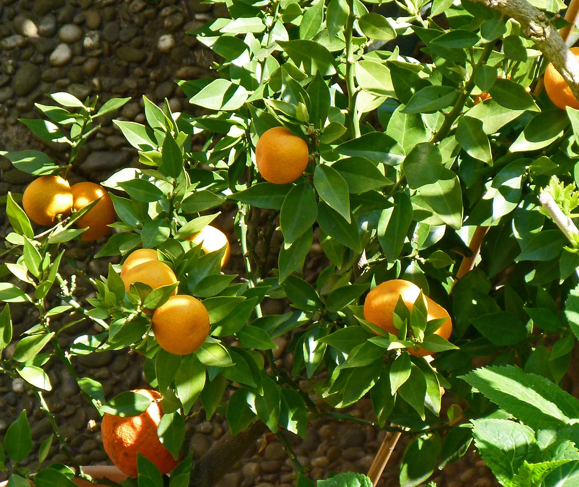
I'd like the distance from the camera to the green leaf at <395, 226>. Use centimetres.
That's 75.4 cm.
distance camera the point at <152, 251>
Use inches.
It's 30.9 in away.
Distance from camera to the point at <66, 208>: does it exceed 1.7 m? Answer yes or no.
No
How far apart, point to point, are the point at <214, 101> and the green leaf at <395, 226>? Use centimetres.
Just about 22.5 cm.
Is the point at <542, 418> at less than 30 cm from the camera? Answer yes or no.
No
